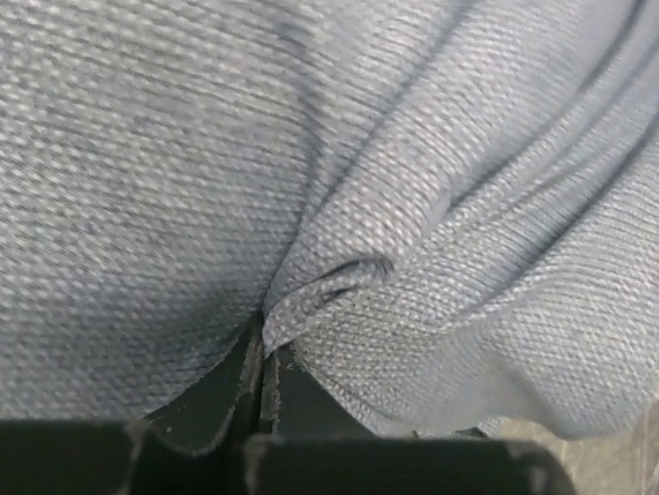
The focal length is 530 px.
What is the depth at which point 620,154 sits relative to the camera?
169mm

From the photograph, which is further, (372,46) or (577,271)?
(577,271)

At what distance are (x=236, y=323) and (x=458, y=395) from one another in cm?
7.6

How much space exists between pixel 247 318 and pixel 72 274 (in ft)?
0.156

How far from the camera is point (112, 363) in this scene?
12.1 cm

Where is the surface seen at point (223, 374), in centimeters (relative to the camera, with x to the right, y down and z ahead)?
(-2.1, 2.5, 10.1)

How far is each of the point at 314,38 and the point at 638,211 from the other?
11.3 centimetres

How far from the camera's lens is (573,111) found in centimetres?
15.6

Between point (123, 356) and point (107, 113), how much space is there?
2.20 inches

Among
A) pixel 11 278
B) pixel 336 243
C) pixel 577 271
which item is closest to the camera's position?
pixel 11 278

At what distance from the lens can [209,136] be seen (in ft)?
0.399

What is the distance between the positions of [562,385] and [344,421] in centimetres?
11.2

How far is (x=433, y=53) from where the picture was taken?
14.1 centimetres

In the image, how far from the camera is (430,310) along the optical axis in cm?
14.3

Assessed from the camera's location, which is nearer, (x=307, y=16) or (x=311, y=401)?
(x=311, y=401)

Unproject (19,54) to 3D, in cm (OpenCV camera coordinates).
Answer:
(-6.2, -3.9, 10.2)

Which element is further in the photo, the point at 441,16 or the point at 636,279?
the point at 636,279

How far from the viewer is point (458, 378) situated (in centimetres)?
16.2

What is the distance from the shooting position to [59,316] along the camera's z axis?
112 millimetres

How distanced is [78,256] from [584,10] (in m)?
0.152

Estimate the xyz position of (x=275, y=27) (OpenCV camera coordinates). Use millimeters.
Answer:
(-12, -50, 121)

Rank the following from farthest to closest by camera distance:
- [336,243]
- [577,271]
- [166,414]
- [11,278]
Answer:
[577,271]
[336,243]
[11,278]
[166,414]

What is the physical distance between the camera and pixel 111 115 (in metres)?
0.111
